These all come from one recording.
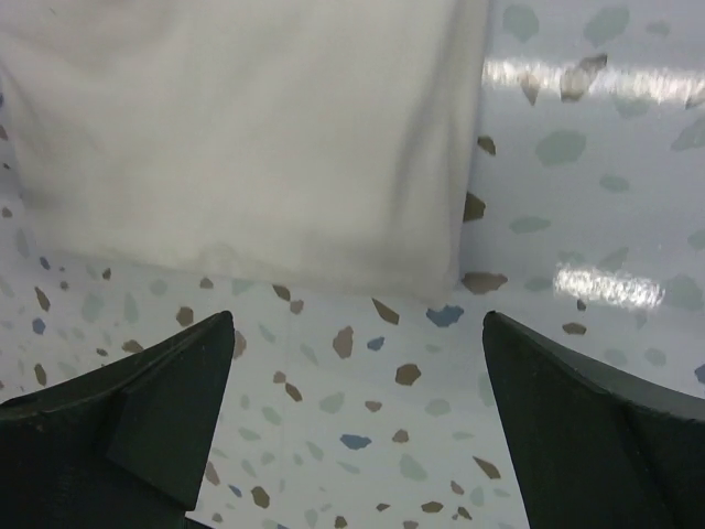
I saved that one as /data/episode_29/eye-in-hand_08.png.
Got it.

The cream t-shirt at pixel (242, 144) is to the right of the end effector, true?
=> nope
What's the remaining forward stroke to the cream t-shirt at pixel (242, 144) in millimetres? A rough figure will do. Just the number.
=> 115
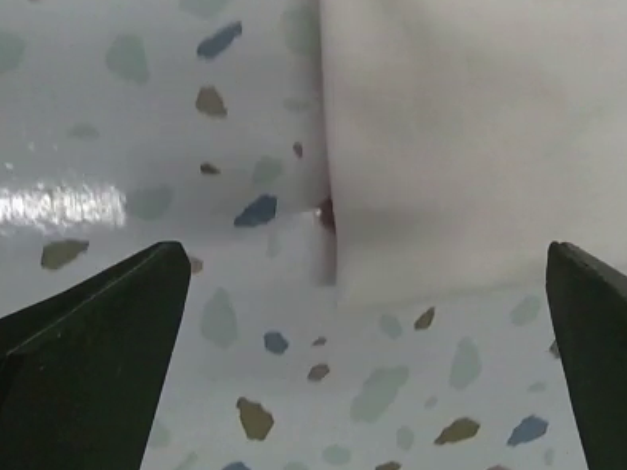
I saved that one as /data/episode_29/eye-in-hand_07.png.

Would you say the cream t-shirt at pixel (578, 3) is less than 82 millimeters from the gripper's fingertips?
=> nope
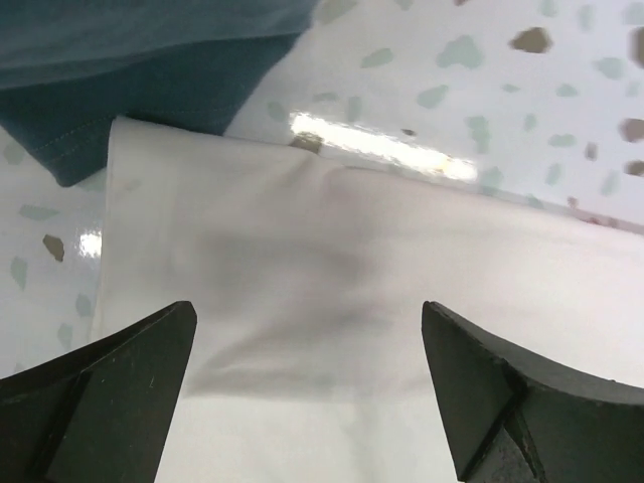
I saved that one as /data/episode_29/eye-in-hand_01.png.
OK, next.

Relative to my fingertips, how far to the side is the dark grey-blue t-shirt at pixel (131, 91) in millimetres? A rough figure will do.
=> left by 68
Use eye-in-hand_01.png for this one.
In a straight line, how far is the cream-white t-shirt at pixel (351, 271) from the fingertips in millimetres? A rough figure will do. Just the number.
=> 51
